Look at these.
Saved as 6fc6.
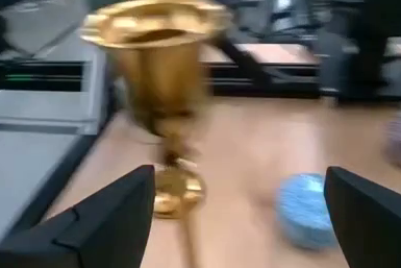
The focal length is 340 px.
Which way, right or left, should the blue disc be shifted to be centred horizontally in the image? Left
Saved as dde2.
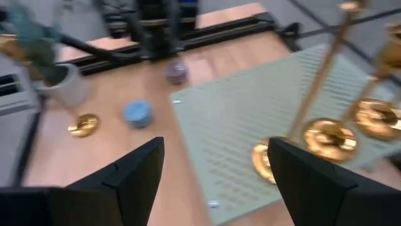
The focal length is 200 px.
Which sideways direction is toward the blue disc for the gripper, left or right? Left
